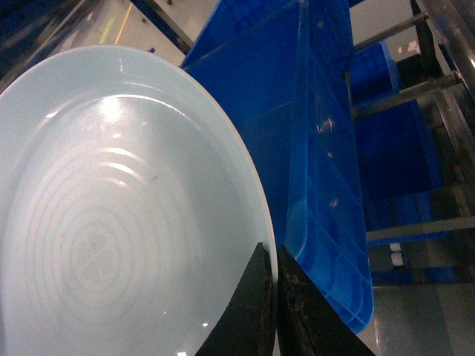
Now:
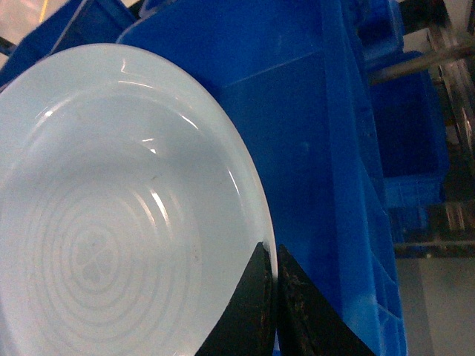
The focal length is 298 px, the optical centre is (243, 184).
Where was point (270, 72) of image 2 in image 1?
[276, 112]
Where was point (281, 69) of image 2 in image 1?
[284, 109]
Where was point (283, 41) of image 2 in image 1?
[285, 87]
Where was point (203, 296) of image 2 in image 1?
moved
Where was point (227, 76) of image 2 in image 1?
[242, 117]
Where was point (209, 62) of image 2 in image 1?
[228, 106]
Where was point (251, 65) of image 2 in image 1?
[261, 107]
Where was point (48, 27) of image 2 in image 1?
hidden
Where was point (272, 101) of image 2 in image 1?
[276, 133]
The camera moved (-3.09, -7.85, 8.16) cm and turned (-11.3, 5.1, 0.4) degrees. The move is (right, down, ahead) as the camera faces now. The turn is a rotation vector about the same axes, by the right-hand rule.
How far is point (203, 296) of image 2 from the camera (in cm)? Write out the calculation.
Same point in image 1: it moved, so can't triangulate
Depth ≈ 11.3 cm
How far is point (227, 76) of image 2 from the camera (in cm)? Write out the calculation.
Same point in image 1: (242, 117)
Lens distortion: small
Corrected for the turn = (242, 117) rotated by (11.3, -5.1, -0.4) degrees = (214, 51)
Disparity in y = 51 - 76 = -25 px
Pixels from centre = 51 - 184 = -133 px
Depth = (focal length × move down - pixels from centre × move ahead) / disparity = (298 × (-7.85) - (-133) × 8.16) / (-25) = (-2339.3 - (-1085.28)) / (-25) = -1254.02 / (-25) = 50.2 cm
